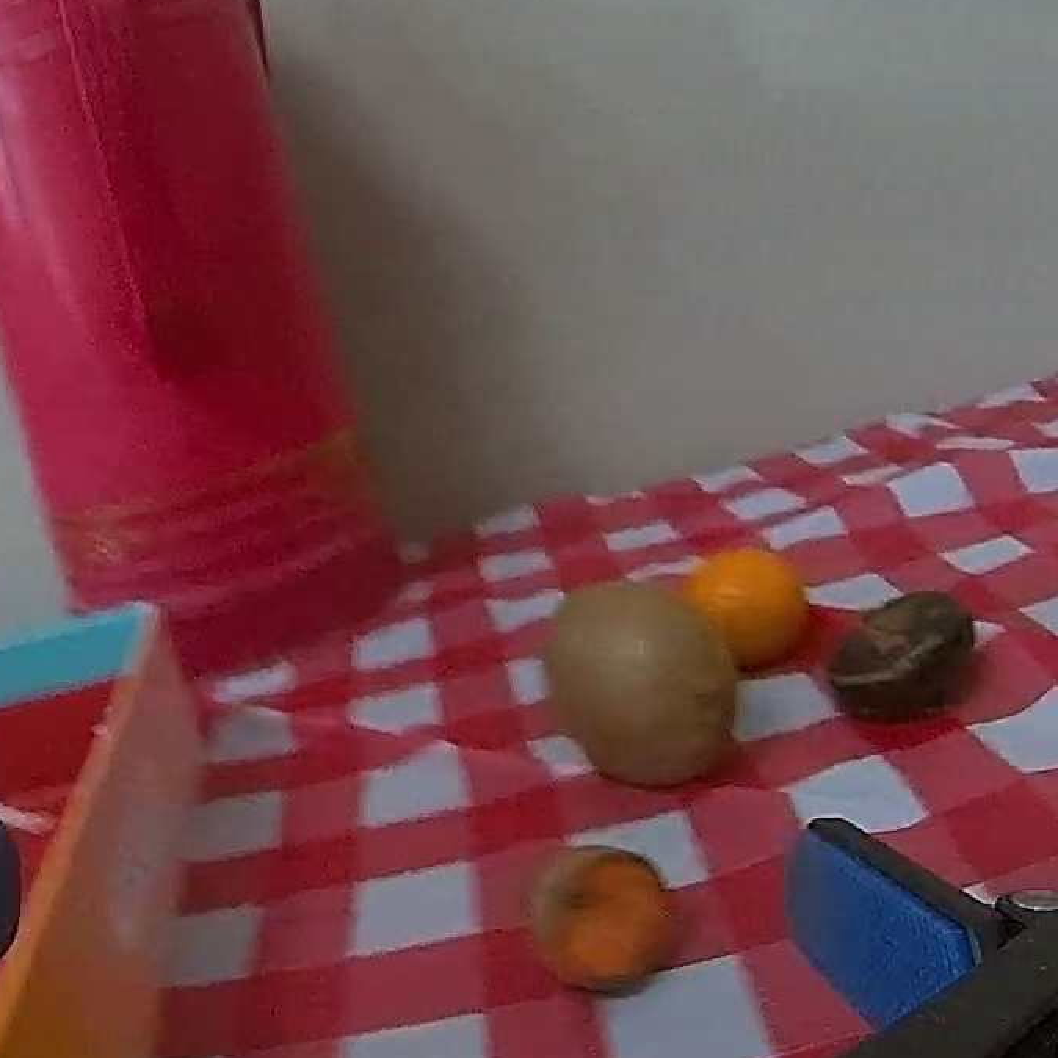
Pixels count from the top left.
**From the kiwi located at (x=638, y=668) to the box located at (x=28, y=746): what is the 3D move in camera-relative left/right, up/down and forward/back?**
18.9 centimetres left, 3.9 centimetres down, 9.8 centimetres forward

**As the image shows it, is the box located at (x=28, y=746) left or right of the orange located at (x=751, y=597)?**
left

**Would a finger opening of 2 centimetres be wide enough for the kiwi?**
no

